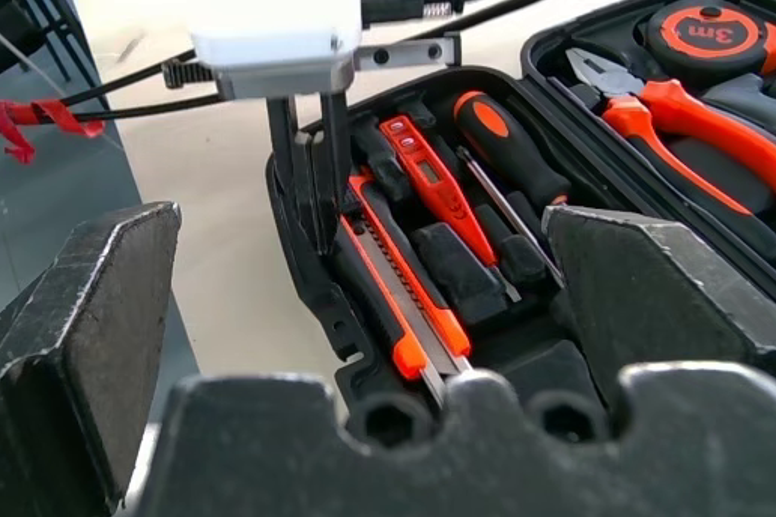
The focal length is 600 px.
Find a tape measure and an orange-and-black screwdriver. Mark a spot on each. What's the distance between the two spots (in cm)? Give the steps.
Tape measure: at (703, 38), depth ≈ 28.2 cm
Orange-and-black screwdriver: at (503, 143), depth ≈ 27.0 cm
Gap in the image plane ≈ 11.3 cm
Depth gap = 28.2 - 27.0 = 1.2 cm
Distance = √(gap in the image plane² + depth gap²) = √(11.3² + 1.2²) = 11.4 cm
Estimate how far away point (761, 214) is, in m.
0.225
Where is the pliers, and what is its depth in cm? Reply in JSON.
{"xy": [642, 108], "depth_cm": 25.7}
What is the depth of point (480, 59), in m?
0.327
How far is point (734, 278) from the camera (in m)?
0.066
